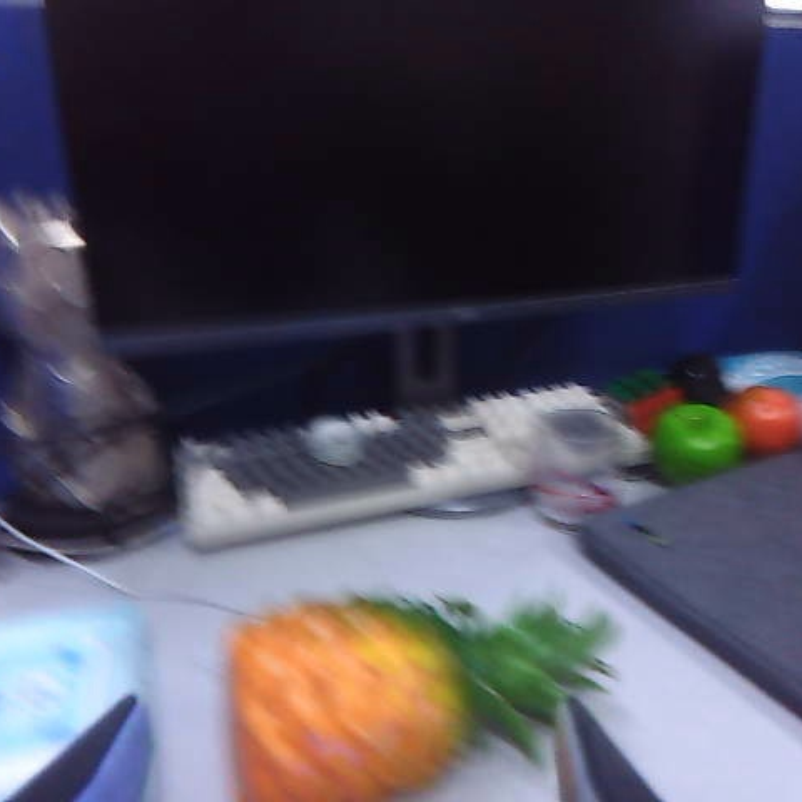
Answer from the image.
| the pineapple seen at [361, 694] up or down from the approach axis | down |
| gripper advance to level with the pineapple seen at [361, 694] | 0.181 metres |
